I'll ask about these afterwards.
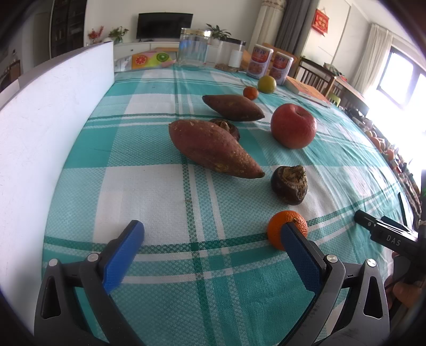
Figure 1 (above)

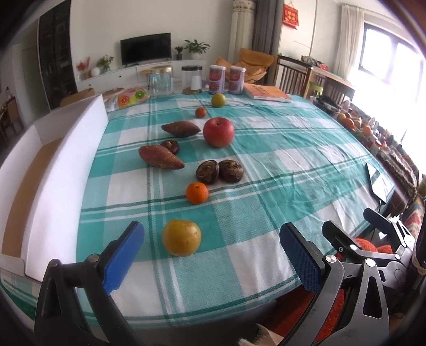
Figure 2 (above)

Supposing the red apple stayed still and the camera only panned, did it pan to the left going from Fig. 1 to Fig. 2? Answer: no
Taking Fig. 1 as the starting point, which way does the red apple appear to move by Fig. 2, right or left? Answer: left
